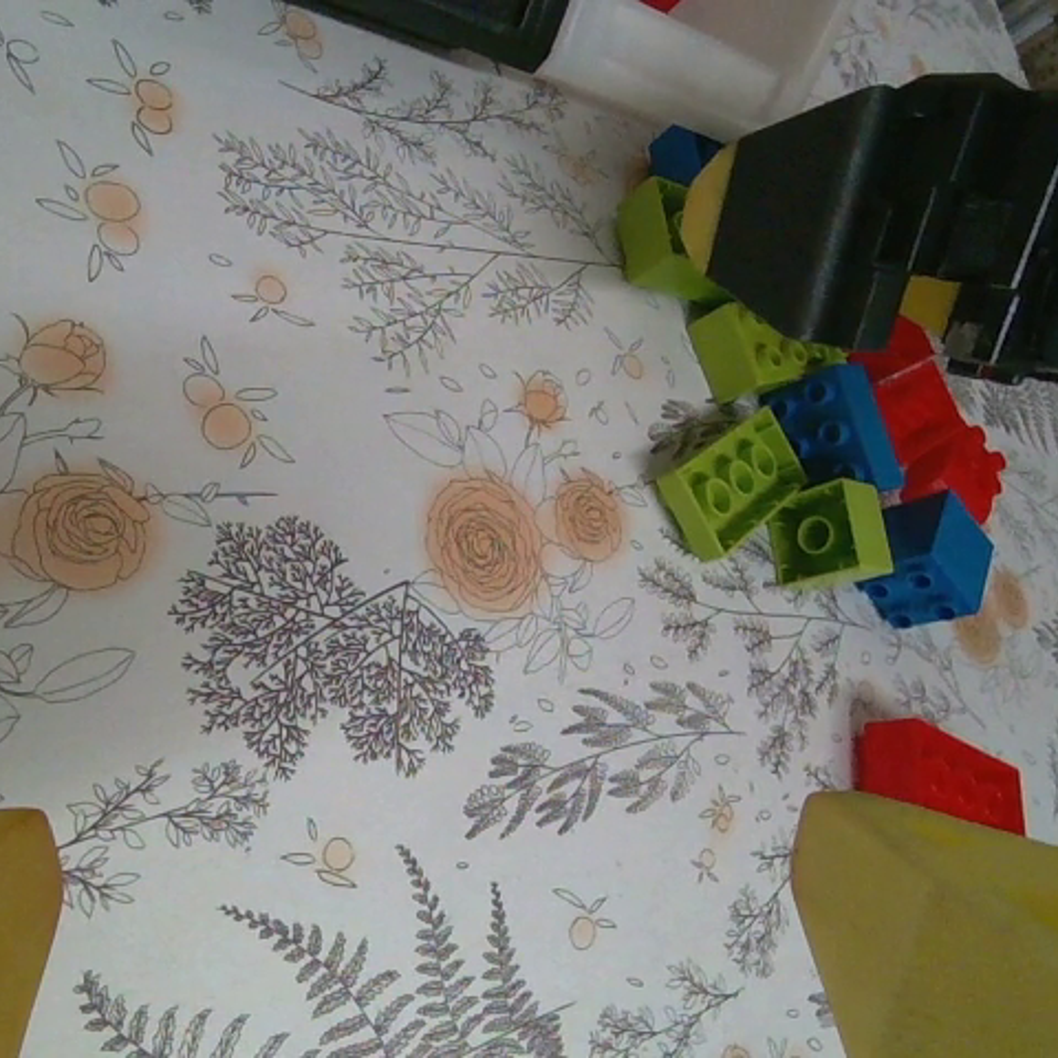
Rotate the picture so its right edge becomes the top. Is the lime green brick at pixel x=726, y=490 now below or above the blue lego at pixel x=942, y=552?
Below.

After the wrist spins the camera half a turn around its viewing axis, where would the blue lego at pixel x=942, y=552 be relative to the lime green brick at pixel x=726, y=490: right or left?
Left.

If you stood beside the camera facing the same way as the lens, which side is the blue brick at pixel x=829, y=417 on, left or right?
Right.

